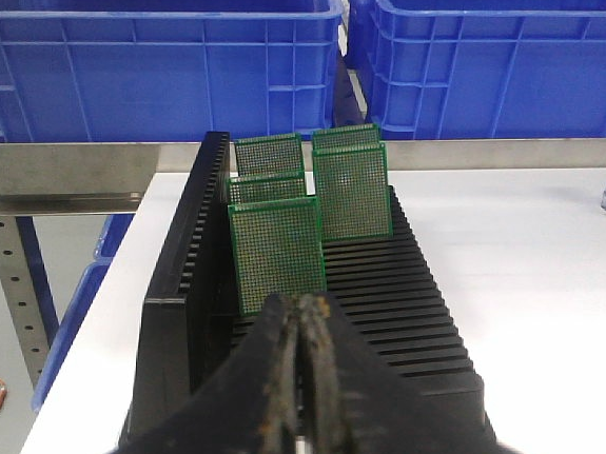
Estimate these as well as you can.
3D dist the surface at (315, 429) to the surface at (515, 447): 250 mm
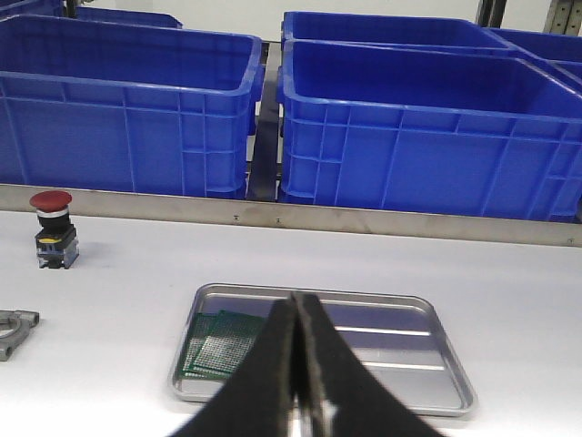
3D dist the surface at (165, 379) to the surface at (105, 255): 209 mm
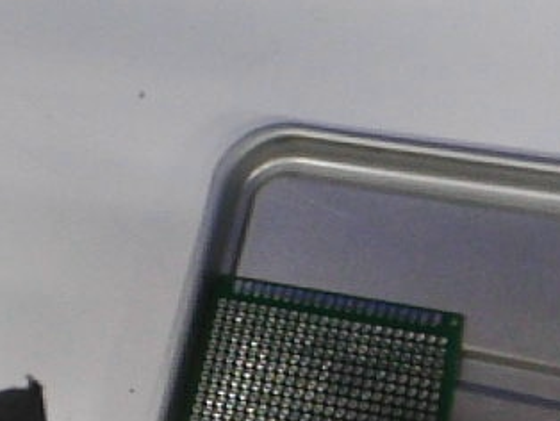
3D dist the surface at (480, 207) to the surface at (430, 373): 43 mm
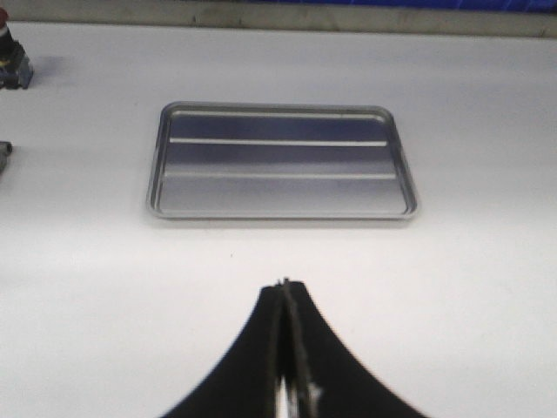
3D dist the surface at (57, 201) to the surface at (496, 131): 435 mm
